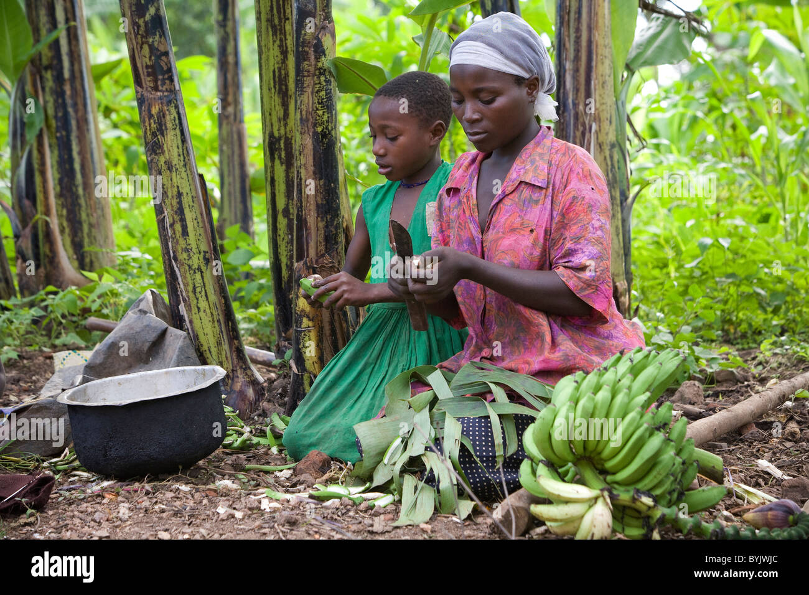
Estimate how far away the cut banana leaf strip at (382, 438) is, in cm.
235.4
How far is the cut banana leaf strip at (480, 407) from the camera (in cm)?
225.4
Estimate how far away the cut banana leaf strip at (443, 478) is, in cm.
212.1
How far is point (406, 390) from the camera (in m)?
2.463
